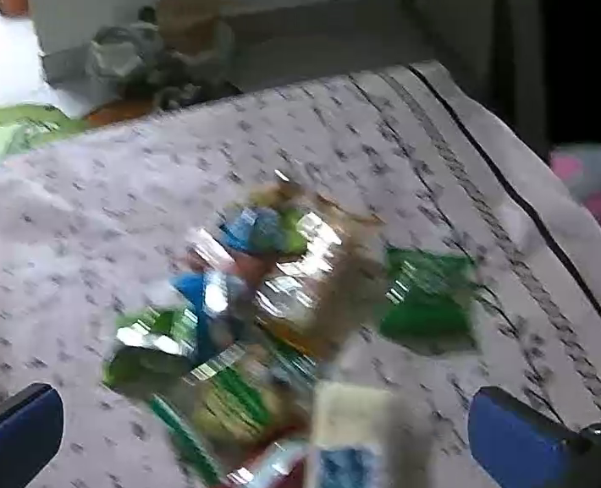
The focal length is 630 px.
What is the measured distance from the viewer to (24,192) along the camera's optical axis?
46.2cm

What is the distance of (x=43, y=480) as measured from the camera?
1.030ft

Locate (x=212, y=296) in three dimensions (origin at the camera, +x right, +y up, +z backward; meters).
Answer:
(-0.050, -0.030, -0.359)

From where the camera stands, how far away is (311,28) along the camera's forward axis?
1.487 metres

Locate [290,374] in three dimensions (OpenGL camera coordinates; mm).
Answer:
(-5, -71, -339)

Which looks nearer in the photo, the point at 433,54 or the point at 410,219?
the point at 410,219

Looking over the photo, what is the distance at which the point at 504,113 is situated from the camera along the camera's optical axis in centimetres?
49.9

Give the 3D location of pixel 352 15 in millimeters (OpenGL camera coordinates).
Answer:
(134, 569, -1507)

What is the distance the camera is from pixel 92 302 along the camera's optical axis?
0.398 meters

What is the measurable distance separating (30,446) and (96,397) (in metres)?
0.263

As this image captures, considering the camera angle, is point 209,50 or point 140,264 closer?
point 140,264

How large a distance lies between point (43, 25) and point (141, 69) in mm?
289

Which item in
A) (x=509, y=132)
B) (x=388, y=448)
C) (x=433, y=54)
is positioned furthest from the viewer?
(x=433, y=54)

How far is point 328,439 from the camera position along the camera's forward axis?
0.305 m

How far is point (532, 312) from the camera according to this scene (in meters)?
0.373

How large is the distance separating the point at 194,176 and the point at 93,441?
214 millimetres

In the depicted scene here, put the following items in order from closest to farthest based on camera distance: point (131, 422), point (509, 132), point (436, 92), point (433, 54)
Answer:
1. point (131, 422)
2. point (509, 132)
3. point (436, 92)
4. point (433, 54)

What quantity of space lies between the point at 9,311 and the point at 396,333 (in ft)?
0.830

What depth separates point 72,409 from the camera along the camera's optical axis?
1.133ft

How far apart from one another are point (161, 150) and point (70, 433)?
24.0 centimetres

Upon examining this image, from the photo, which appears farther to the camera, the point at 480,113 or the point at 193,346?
the point at 480,113

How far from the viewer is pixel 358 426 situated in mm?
305

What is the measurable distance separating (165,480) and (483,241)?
0.253m
